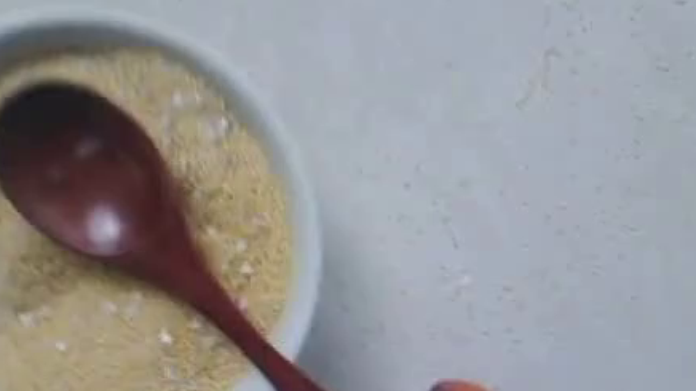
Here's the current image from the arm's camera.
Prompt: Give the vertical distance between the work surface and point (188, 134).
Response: 1.9 inches.

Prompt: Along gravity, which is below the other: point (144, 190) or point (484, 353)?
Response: Point (484, 353).

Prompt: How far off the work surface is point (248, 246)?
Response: 1.8 inches.

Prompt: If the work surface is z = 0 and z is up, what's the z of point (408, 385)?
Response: 0.0 inches.

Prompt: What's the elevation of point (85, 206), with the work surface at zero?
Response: 2.2 inches.

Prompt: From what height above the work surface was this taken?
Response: 10.9 inches.

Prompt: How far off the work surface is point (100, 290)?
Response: 1.7 inches.

